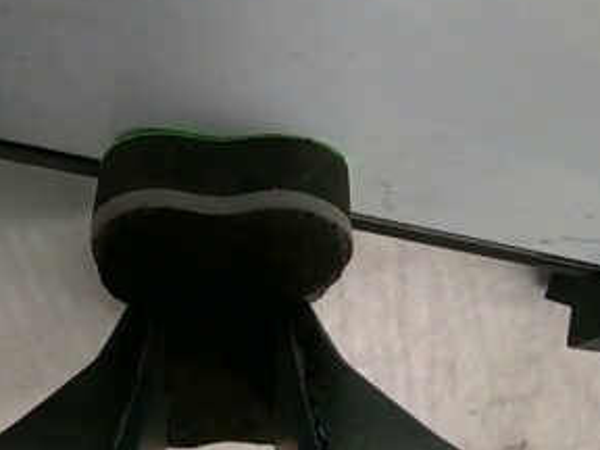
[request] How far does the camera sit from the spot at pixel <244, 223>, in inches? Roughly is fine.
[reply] 5
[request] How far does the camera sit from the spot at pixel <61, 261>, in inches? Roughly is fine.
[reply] 7
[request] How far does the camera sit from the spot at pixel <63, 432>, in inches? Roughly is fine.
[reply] 3
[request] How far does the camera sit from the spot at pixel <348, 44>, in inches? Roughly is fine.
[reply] 4
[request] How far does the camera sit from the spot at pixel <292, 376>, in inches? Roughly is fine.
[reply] 4
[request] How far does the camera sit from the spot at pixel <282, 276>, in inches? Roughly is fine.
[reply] 5
